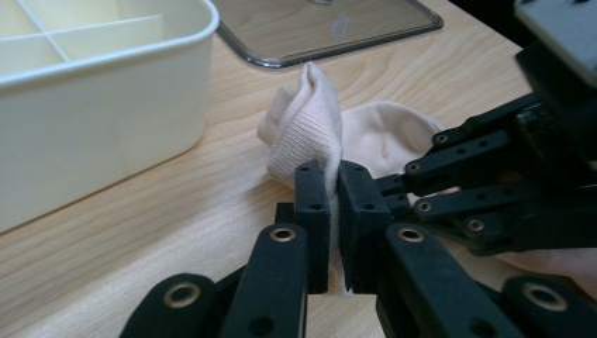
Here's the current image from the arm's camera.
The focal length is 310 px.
Question: How far does the point at (479, 37) lie from the point of view of this shot? (in inches) Leave out the unit.
Answer: 16.0

Question: What distance is the point at (344, 176) from the camera at? (in inches) Leave out the unit.
Answer: 3.8

Question: Looking at this photo, is the point at (504, 134) or the point at (418, 230) farther from where the picture was taken?
Answer: point at (504, 134)

